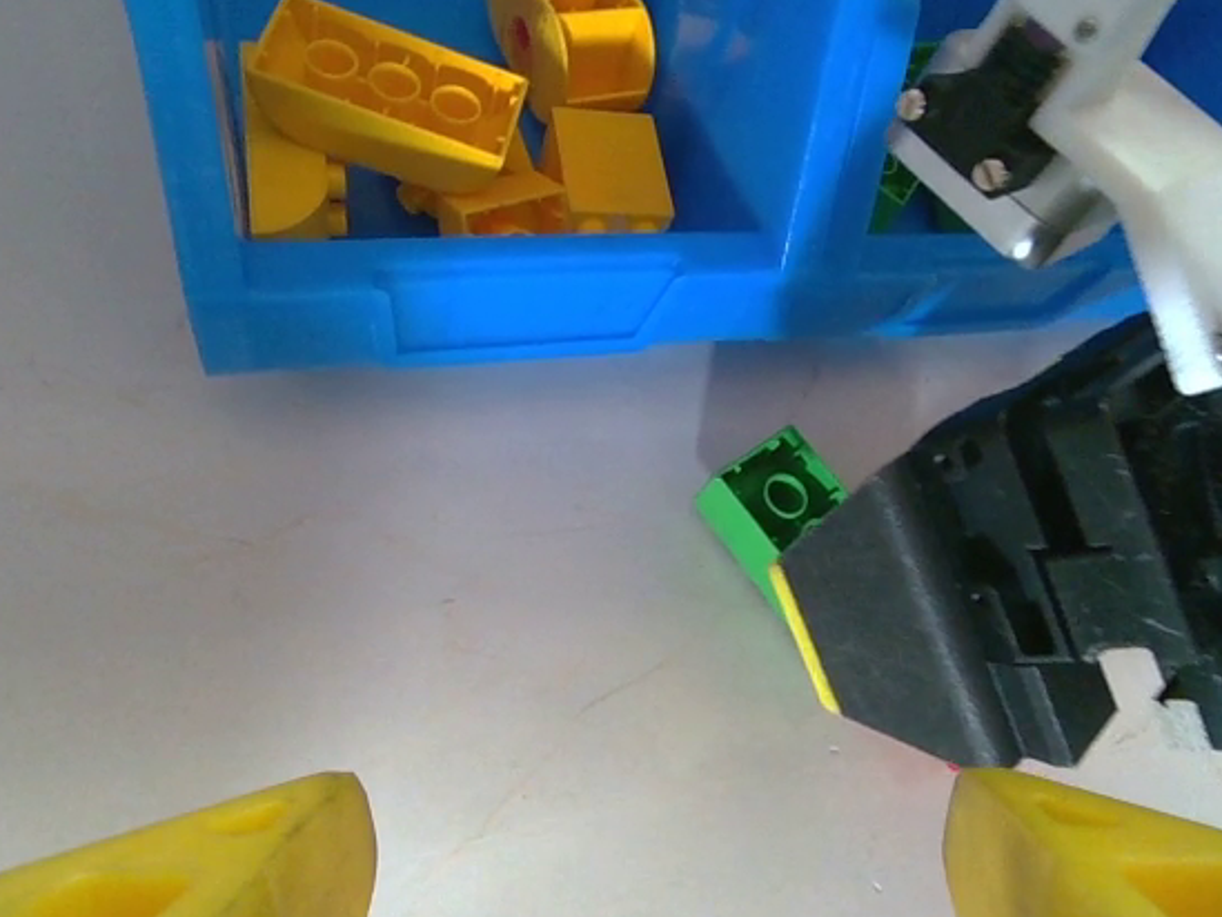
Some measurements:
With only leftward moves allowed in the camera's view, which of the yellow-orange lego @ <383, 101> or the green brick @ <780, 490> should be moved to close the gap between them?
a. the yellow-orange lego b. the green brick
b
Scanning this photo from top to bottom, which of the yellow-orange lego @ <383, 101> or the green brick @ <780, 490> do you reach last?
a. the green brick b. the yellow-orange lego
a
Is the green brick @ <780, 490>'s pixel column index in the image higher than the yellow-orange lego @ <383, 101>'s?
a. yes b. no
a
